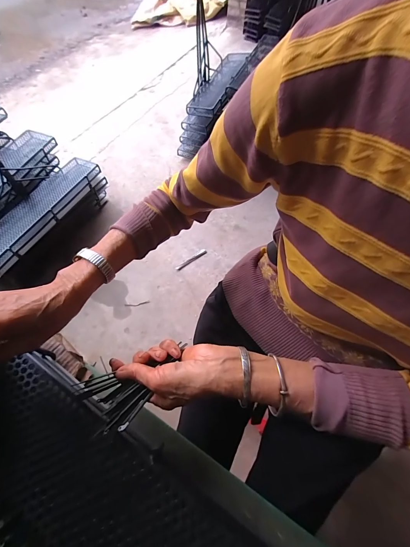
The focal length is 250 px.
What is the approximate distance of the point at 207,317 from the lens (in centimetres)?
48.5

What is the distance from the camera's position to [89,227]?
1.239 m

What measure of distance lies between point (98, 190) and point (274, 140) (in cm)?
120.6

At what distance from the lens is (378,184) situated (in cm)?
17.9

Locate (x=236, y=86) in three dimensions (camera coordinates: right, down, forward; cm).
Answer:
(14.7, -91.2, 119.2)

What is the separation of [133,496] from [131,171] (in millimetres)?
1521

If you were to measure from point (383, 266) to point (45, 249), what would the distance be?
1168mm

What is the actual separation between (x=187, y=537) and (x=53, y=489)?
0.508 feet

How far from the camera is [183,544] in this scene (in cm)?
27.7

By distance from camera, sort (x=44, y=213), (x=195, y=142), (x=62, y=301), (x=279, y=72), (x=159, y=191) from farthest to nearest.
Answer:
(x=195, y=142), (x=44, y=213), (x=159, y=191), (x=62, y=301), (x=279, y=72)

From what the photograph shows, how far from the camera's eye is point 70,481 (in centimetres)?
29.1

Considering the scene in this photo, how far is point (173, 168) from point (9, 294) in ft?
4.578

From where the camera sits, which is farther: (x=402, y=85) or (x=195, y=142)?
(x=195, y=142)

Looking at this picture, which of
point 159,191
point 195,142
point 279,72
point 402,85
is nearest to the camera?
point 402,85

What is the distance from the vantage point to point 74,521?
0.915ft

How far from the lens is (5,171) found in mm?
927

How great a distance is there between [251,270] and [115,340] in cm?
78.0

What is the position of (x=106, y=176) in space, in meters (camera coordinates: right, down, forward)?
(-0.589, -0.581, 1.440)

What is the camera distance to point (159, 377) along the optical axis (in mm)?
281

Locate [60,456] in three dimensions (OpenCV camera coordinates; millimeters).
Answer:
(-171, 213, 301)

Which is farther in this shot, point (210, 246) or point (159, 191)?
point (210, 246)

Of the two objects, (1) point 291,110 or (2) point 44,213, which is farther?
(2) point 44,213

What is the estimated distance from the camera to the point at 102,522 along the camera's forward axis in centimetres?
28.1
